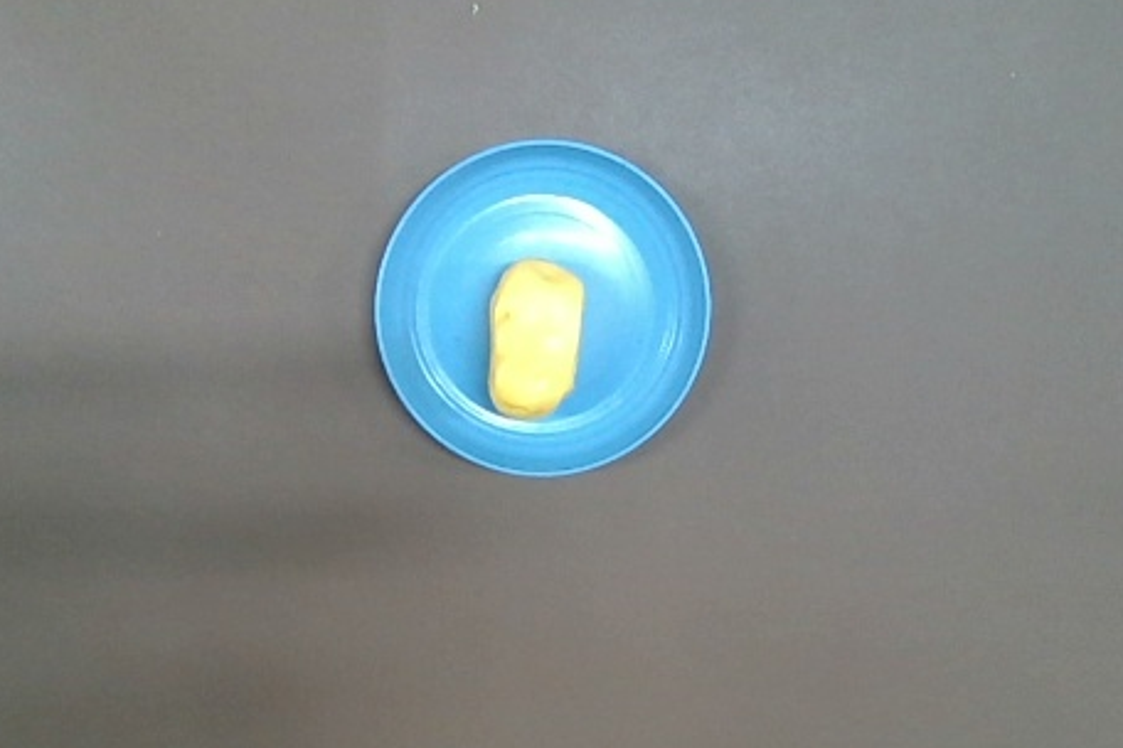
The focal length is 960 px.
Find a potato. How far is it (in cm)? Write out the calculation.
Pixel: (540, 333)
Endpoints: (526, 420), (542, 260)
Span in the image = sqrt((542 - 526)^2 + (420 - 260)^2) = 161 px
Physical span: about 9.2 cm
Depth = focal length * physical span / span in the image = 960 * 9.2 / 161 = 54.9 cm
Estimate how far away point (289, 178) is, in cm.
56.9
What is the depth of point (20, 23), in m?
0.552
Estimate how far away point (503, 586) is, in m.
0.624
